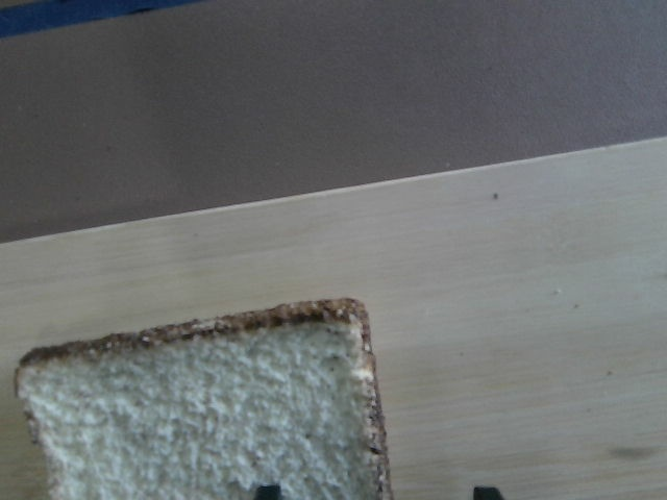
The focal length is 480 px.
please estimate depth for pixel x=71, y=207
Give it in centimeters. Maybe 17.2 cm.
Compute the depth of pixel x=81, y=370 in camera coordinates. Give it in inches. 6.0 in.
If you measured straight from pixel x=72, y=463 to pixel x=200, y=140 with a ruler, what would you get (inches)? Straight line: 4.5 in.
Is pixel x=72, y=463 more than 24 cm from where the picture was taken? No.
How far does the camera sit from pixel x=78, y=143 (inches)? Estimated at 6.7 in.
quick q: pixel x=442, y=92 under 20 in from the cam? Yes.
